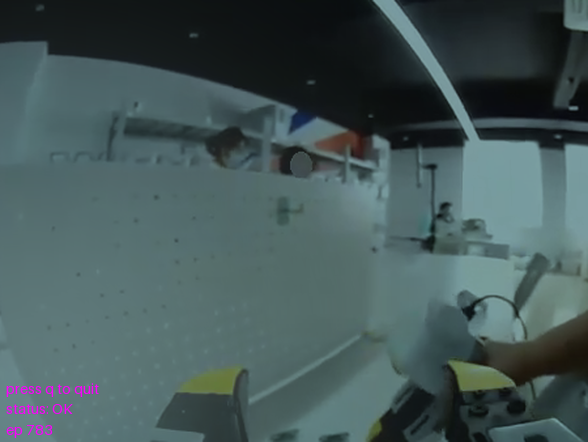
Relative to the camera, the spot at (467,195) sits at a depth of 4.78 m.
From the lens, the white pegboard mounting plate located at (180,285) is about 0.32 m away.
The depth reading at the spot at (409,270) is 1.39 m.
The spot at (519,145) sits 4.08 m from the camera.
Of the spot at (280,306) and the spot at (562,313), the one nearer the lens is the spot at (280,306).
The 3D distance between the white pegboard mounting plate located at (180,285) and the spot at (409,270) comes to 1.32 m.
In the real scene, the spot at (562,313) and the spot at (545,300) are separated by 0.51 m, point to point.
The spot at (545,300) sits 2.40 m from the camera.
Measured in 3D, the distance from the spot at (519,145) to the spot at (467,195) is 1.61 m.
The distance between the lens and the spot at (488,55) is 2.28 m.
